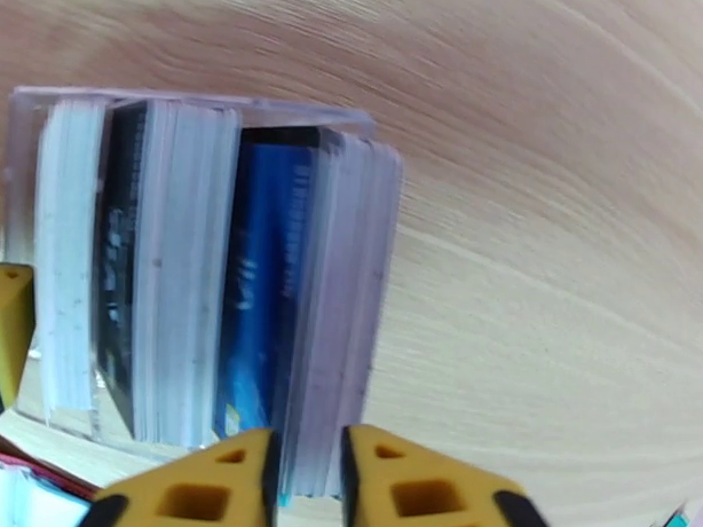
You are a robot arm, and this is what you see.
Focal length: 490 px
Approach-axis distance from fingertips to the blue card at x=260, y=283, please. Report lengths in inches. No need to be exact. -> 1 in
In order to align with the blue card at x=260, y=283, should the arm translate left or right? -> Left
